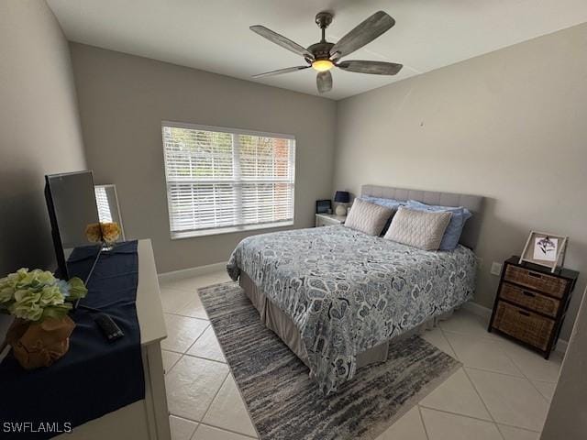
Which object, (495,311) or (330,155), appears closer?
(495,311)

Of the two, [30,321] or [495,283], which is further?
[495,283]

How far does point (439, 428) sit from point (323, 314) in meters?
0.94

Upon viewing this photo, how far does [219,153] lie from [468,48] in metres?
2.90

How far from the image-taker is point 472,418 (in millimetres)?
1511

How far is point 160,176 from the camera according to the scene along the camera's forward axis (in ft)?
9.68

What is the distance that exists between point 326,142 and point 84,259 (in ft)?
11.9

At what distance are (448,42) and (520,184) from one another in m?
1.47

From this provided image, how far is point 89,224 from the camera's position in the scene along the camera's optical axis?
151 cm

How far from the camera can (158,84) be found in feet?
9.00

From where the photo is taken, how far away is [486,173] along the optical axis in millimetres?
2500

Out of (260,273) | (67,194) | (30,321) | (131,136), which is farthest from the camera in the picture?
(131,136)

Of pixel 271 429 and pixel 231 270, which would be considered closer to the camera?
pixel 271 429

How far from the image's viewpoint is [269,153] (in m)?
3.68

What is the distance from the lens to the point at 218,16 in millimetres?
1894

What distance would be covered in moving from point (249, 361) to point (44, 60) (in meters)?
2.58

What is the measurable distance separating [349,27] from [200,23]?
122 centimetres

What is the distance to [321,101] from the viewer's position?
3.97 m

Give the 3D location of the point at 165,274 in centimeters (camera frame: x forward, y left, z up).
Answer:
(315, 165, -71)

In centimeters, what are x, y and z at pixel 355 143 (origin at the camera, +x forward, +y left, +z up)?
(393, -100, 123)

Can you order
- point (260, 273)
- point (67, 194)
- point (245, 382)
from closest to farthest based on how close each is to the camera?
point (67, 194), point (245, 382), point (260, 273)

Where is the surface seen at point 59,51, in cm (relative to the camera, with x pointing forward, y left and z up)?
(199, 191, 137)

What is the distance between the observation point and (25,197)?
1239 millimetres
